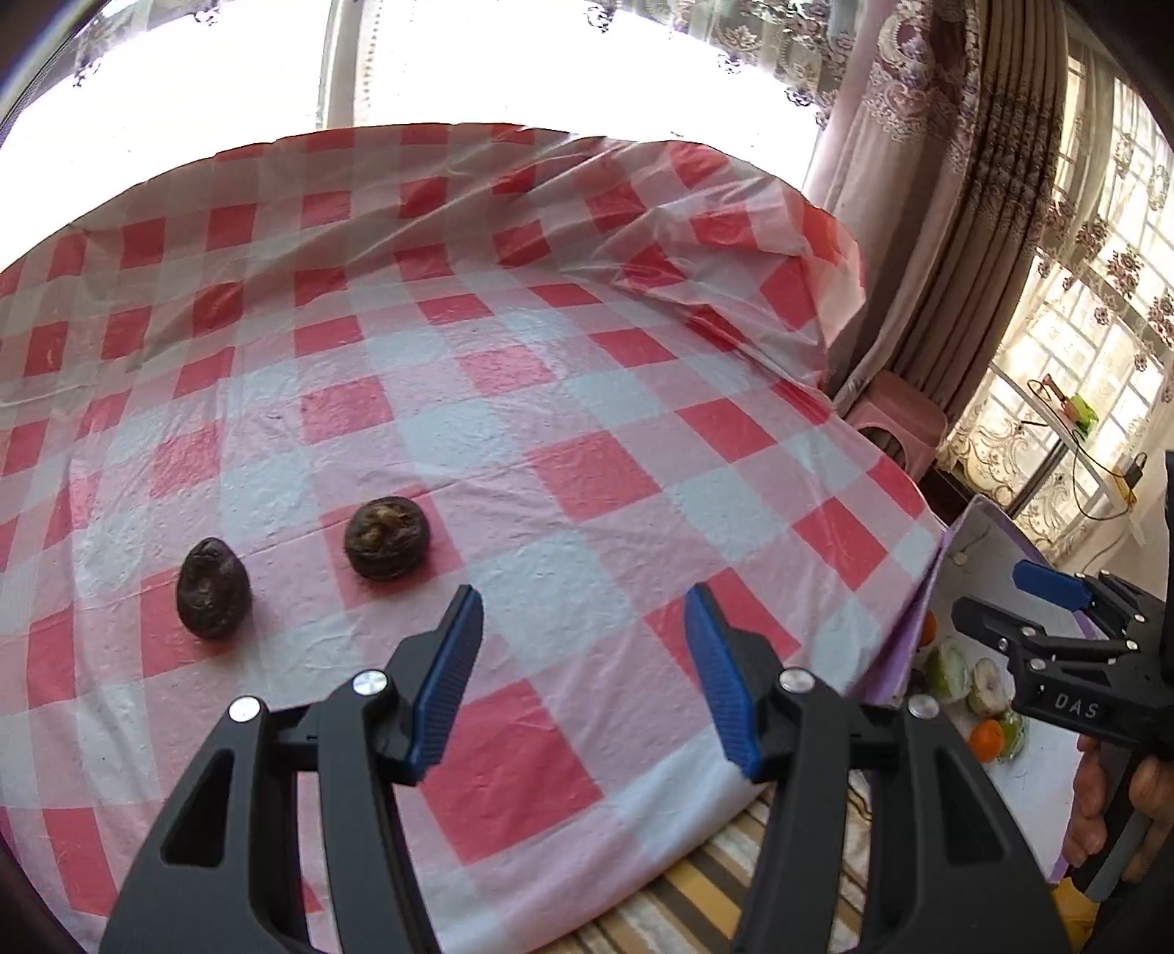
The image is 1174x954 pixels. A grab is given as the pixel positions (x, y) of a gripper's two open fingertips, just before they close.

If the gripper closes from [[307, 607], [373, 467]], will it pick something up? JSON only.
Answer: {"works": false, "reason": "slips"}

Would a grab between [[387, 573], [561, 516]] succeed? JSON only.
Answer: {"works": false, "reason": "finger_hits_object"}

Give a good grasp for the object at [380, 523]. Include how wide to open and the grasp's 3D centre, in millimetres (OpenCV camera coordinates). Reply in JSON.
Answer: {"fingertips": [[326, 564], [452, 528]], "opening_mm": 60, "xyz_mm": [-85, 27, 181]}

